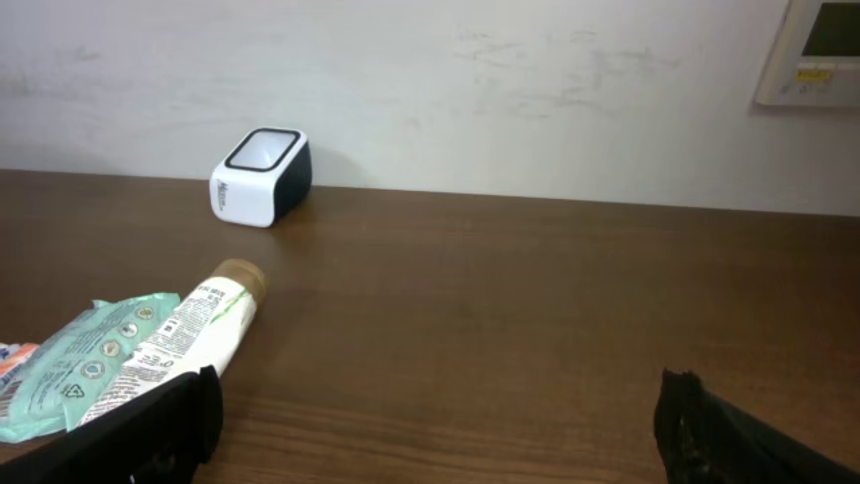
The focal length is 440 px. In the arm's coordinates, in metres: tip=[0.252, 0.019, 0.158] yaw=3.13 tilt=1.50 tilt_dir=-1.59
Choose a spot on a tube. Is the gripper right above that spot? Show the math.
Tube: pixel (195, 340)
Where the gripper would land: below the picture
Offset right in the picture: about -0.162 m
Offset up in the picture: about 0.164 m
Picture right, in the arm's axes = (cos(yaw), sin(yaw)) = (cos(3.13), sin(3.13)) = (-1.000, 0.012)
Picture up, in the arm's axes = (-sin(yaw), cos(yaw)) = (-0.012, -1.000)
Move = offset right * picture right + offset up * picture up = -0.162 * (-1.000, 0.012) + 0.164 * (-0.012, -1.000) = (0.160, -0.166) m
New position = tip + move = (0.252, 0.019) + (0.160, -0.166) = (0.412, -0.147) m
Length of the move = sqrt(0.160^2 + (-0.166)^2) = 0.231 m
Lined up (within 0.02 m)? 0.231 >= 0.02, so no
